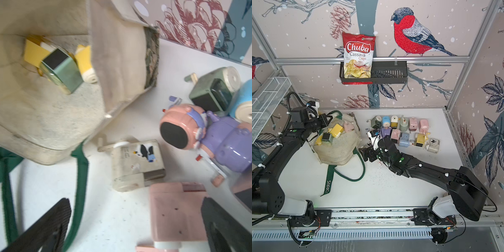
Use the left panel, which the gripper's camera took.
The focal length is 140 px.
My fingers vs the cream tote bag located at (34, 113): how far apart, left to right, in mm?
left: 234 millimetres
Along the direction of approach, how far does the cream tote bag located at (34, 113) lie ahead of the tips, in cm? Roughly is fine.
23 centimetres
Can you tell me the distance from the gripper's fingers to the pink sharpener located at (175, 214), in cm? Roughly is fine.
11 centimetres
